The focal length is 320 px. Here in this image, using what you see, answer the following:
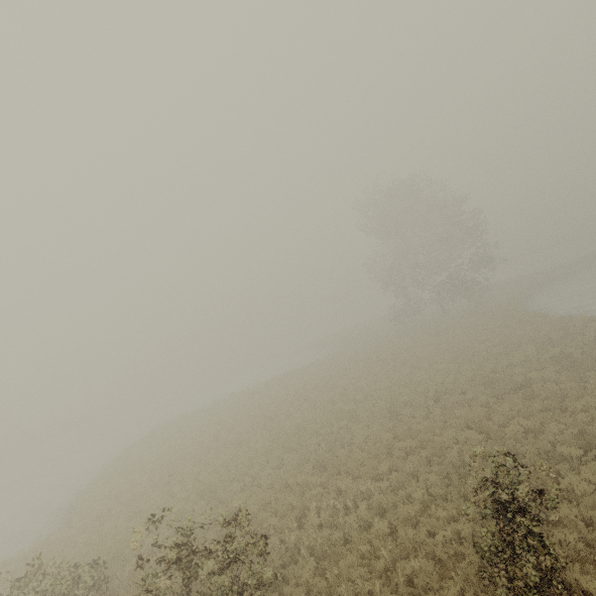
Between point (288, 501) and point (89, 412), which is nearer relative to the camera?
point (288, 501)

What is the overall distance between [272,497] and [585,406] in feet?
43.5

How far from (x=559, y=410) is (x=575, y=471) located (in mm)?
4181

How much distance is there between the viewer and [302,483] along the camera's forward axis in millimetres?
14335

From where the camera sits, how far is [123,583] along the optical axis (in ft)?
38.6

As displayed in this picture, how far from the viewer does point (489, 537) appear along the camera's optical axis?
6496 mm

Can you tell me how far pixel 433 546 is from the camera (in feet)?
30.1

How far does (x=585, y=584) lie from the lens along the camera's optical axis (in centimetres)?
673

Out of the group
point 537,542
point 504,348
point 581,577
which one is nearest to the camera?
point 537,542

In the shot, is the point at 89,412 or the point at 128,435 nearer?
the point at 128,435

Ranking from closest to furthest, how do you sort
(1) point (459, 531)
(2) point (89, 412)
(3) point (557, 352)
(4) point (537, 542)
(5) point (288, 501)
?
(4) point (537, 542)
(1) point (459, 531)
(5) point (288, 501)
(3) point (557, 352)
(2) point (89, 412)

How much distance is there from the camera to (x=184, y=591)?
24.7 ft

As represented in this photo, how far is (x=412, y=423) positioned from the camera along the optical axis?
16.3 meters

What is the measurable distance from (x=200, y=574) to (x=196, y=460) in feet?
53.9

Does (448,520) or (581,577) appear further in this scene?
(448,520)

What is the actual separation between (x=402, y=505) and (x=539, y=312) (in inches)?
953

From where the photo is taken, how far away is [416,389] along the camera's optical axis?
2008 cm

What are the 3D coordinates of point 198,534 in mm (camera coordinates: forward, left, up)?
(12854, 4006, -9523)

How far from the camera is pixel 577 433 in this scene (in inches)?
473

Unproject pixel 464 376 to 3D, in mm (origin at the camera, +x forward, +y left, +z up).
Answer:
(19739, -10101, -4843)
